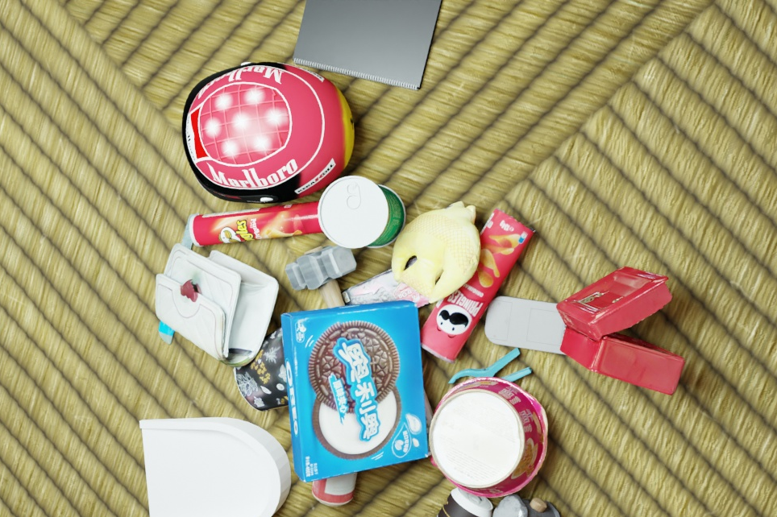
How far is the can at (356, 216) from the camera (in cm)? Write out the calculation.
Edges: (317, 211), (405, 211)
Physical size across the view ≈ 13.0 cm
Size in pixels = 405 − 317 = 88 px
Focal length ≈ 740 px
Depth = focal length × physical size / size in pixels = 740 × 13.0 / 88 = 109.3 cm
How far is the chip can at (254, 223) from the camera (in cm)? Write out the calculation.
Edges: (190, 231), (318, 217)
Physical size across the view ≈ 20.5 cm
Size in pixels = √((318 − 190)² + (231 − 217)²) = 129 px
Depth = focal length × physical size / size in pixels = 740 × 20.5 / 129 = 117.6 cm
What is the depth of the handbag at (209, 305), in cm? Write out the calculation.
Edges: (156, 278), (270, 318)
Physical size across the view ≈ 18.6 cm
Size in pixels = √((270 − 156)² + (318 − 278)²) = 121 px
Depth = focal length × physical size / size in pixels = 740 × 18.6 / 121 = 113.8 cm
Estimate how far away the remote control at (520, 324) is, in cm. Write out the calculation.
Edges: (485, 318), (565, 329)
Physical size across the view ≈ 12.2 cm
Size in pixels = √((565 − 485)² + (329 − 318)²) = 81 px
Depth = focal length × physical size / size in pixels = 740 × 12.2 / 81 = 111.5 cm
